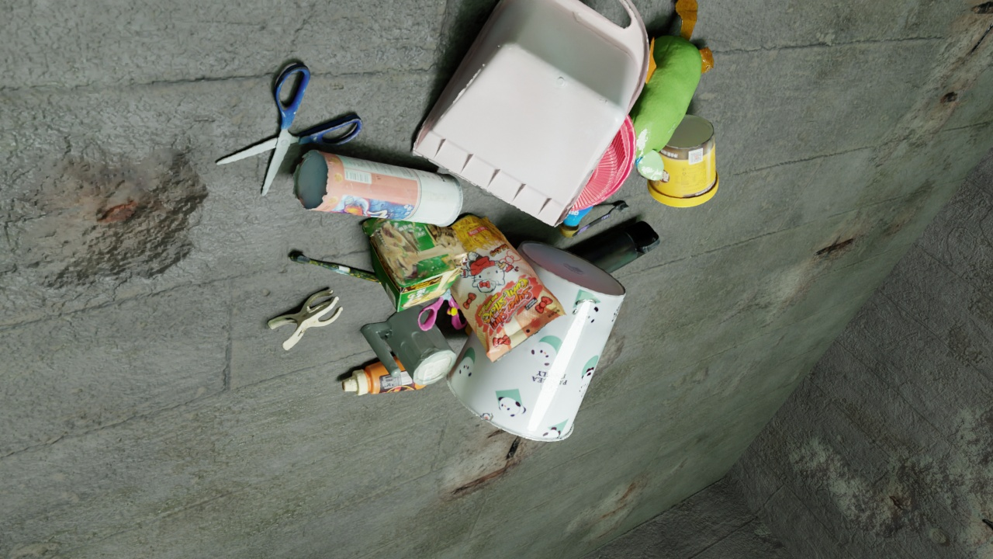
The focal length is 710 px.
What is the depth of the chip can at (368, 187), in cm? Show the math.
Edges: (294, 175), (462, 207)
Actual size across the line of sight ≈ 21.1 cm
Apparent size = √((462 − 294)² + (207 − 175)²) = 171 px
Depth = focal length × actual size / apparent size = 710 × 21.1 / 171 = 87.6 cm
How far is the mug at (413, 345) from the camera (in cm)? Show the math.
Edges: (391, 315), (435, 382)
Actual size across the line of sight ≈ 12.7 cm
Apparent size = √((435 − 391)² + (382 − 315)²) = 80 px
Depth = focal length × actual size / apparent size = 710 × 12.7 / 80 = 112.7 cm
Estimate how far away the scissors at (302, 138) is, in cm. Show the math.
Edges: (308, 68), (217, 164)
Actual size across the line of sight ≈ 14.8 cm
Apparent size = √((308 − 217)² + (164 − 68)²) = 132 px
Depth = focal length × actual size / apparent size = 710 × 14.8 / 132 = 79.6 cm
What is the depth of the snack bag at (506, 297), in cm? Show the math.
Edges: (451, 224), (529, 337)
Actual size across the line of sight ≈ 19.9 cm
Apparent size = √((529 − 451)² + (337 − 224)²) = 137 px
Depth = focal length × actual size / apparent size = 710 × 19.9 / 137 = 103.1 cm
